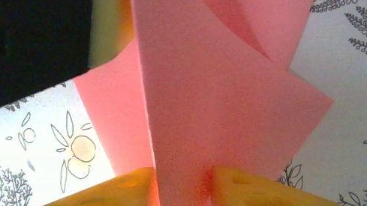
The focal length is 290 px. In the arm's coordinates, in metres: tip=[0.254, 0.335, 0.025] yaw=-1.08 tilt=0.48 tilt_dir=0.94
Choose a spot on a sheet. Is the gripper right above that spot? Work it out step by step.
Sheet: at (224, 40)
Spot straight below the gripper: (184, 180)
Offset right in the image: about 0.013 m
Offset up in the image: about 0.044 m
Image right, in the arm's axes = (cos(yaw), sin(yaw)) = (cos(-1.08), sin(-1.08)) = (0.471, -0.882)
Image up, in the arm's axes = (-sin(yaw), cos(yaw)) = (0.882, 0.471)
Move = offset right * image right + offset up * image up = 0.013 * (0.471, -0.882) + 0.044 * (0.882, 0.471) = (0.045, 0.009) m
New position = tip + move = (0.254, 0.335) + (0.045, 0.009) = (0.299, 0.344) m
Length of the move = sqrt(0.045^2 + 0.009^2) = 0.046 m
Lined up (within 0.02 m)? 0.046 >= 0.02, so no
